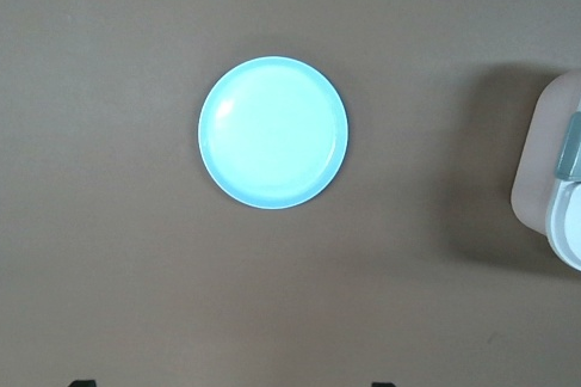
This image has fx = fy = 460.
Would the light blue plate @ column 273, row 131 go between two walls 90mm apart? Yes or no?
No.

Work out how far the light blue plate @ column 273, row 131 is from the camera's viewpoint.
Around 586mm.

